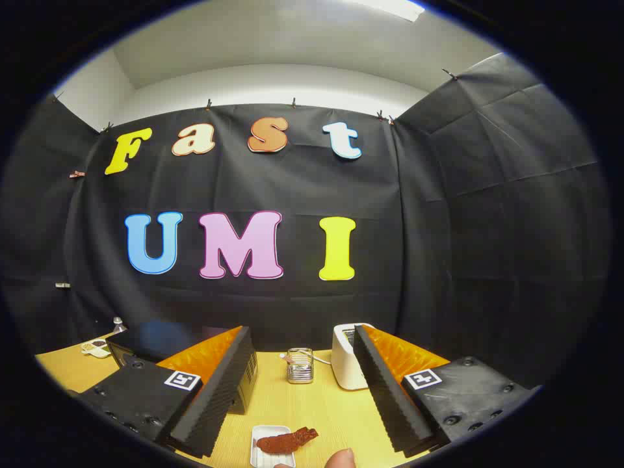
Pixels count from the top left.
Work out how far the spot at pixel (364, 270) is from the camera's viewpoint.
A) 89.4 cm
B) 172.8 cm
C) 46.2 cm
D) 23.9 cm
A)
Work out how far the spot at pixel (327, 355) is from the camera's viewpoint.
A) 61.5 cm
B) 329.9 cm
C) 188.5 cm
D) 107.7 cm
A)
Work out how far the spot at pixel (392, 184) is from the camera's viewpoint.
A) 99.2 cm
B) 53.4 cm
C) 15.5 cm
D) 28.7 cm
A)
